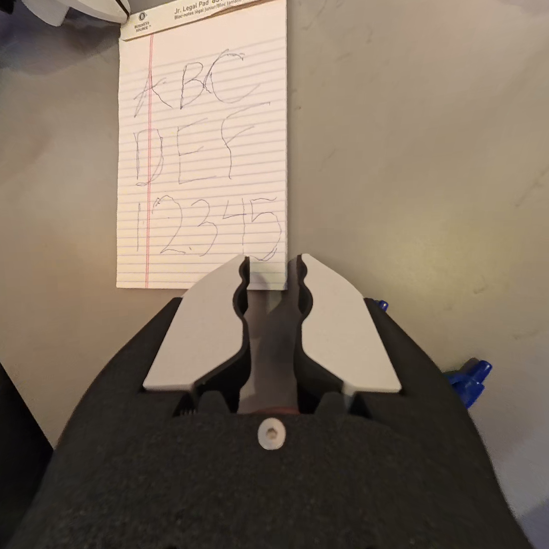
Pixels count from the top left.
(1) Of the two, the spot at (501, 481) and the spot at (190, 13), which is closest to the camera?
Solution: spot at (501, 481)
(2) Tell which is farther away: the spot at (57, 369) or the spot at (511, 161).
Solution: spot at (57, 369)
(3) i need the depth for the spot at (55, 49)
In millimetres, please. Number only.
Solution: 194
